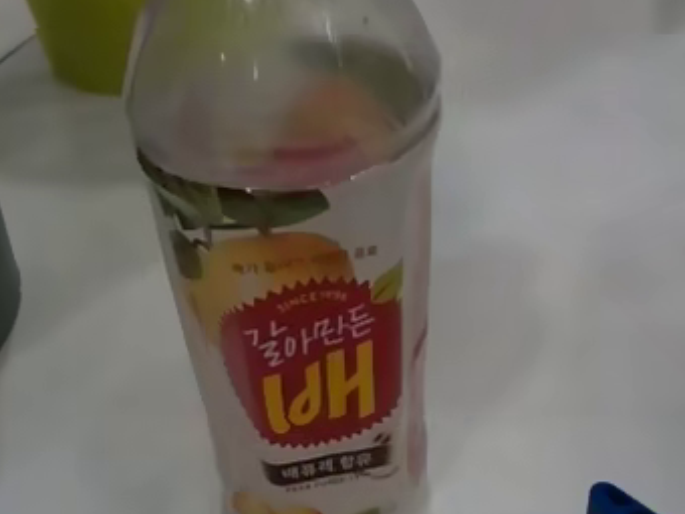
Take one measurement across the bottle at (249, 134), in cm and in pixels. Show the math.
Real span ≈ 6.1 cm
Opposite edges: (131, 134), (436, 134)
Apparent span = 436 - 131 = 305 px
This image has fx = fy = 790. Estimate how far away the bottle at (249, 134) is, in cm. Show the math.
Depth = focal length * real span / apparent span = 790 * 6.1 / 305 = 15.8 cm
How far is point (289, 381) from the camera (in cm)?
18.7
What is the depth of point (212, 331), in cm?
18.2
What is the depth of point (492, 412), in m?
0.278
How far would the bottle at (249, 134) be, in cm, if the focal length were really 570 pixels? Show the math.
Depth = focal length * real span / apparent span = 570 * 6.1 / 305 = 11.4 cm
